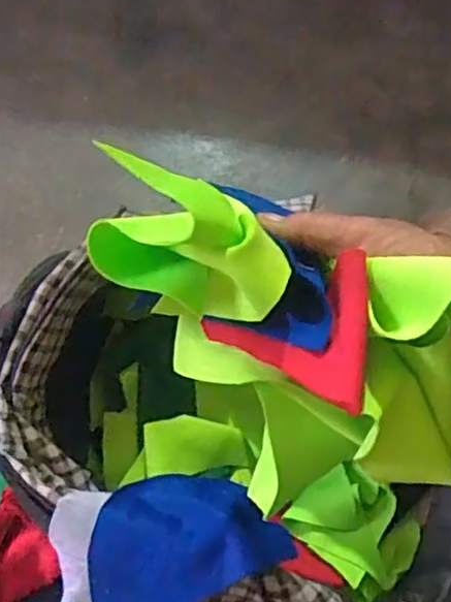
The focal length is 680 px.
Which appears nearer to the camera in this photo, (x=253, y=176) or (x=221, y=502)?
(x=221, y=502)

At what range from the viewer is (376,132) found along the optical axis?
2.799 feet

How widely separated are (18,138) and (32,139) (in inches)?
0.77

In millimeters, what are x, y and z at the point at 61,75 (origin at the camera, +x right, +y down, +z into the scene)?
(-206, -283, 847)

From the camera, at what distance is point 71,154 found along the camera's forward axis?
82.1 centimetres

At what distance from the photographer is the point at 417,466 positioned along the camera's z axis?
1.044 ft

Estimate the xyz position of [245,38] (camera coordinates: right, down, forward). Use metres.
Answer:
(0.026, -0.353, 0.912)

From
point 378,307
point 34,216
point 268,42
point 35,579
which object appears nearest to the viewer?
point 378,307

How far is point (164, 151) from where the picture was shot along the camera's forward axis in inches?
31.91

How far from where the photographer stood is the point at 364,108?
86.4 centimetres

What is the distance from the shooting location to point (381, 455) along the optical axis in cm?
31.5

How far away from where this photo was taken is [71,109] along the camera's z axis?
0.824 metres

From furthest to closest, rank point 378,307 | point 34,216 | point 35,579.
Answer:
point 34,216, point 35,579, point 378,307

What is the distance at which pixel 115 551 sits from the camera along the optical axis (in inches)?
18.84

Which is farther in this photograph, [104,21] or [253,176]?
[104,21]

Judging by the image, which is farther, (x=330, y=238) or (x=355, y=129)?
(x=355, y=129)

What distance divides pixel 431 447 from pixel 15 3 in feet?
2.906

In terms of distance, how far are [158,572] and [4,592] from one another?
173mm

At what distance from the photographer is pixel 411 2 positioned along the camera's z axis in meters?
0.946

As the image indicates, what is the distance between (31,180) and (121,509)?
0.479 metres

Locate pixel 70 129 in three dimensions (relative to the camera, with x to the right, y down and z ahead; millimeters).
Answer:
(-189, -209, 823)

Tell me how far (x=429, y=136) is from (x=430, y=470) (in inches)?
24.36

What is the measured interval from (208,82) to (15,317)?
18.50 inches
